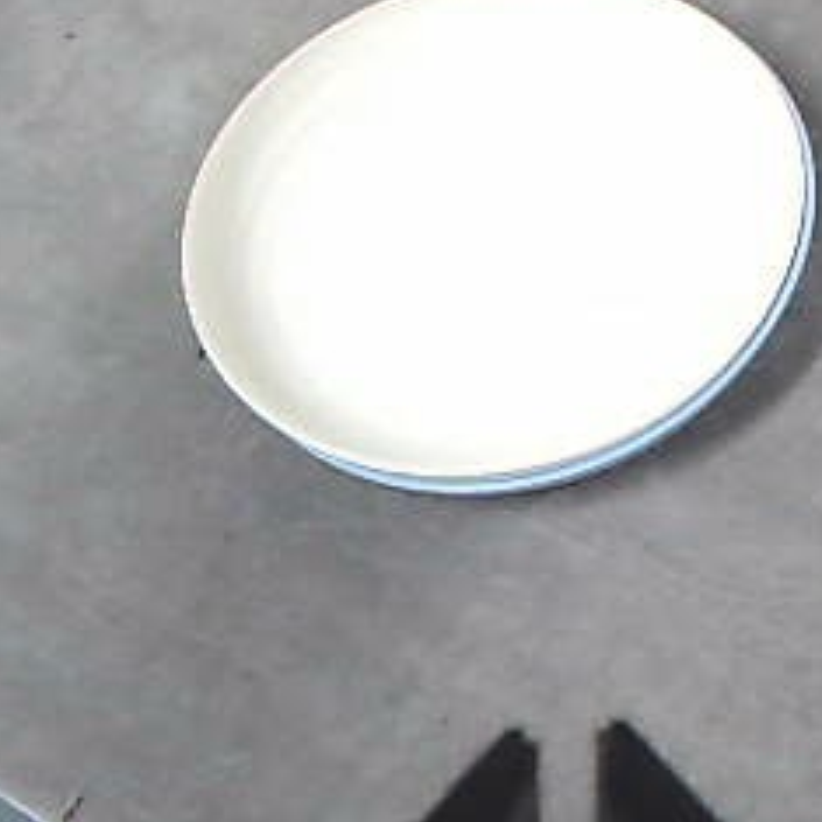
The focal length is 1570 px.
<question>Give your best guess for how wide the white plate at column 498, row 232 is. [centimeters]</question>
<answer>19.7 cm</answer>
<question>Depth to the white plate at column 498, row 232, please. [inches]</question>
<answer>20.7 in</answer>
